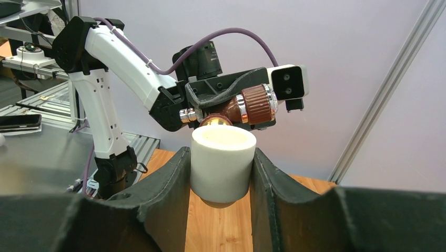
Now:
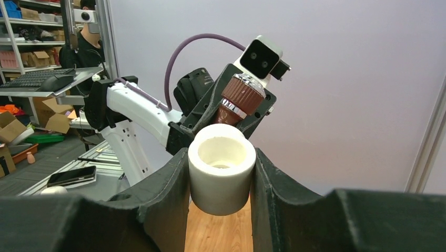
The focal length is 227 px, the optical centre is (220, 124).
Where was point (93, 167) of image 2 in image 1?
[38, 116]
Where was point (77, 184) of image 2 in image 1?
[18, 132]
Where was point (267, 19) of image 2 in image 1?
out of view
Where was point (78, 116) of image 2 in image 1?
[15, 54]
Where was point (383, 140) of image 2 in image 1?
[327, 126]
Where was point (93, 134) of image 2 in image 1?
[35, 78]
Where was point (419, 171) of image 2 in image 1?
[348, 155]
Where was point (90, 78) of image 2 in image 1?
[41, 12]
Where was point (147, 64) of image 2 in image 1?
[115, 11]
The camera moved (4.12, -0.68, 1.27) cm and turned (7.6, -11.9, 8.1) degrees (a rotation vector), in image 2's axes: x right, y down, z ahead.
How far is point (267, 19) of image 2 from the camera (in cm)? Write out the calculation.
In image 1: out of view, so can't triangulate
Estimated depth ≈ 65.3 cm
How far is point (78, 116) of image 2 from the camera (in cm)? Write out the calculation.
In image 1: (15, 54)
Lens distortion: small
Corrected for the turn = (15, 54) rotated by (-7.6, 11.9, -8.1) degrees = (87, 115)
Parallax in x = 87 - 78 = 9 px, too small to triangulate
Estimated depth ≈ 140.7 cm
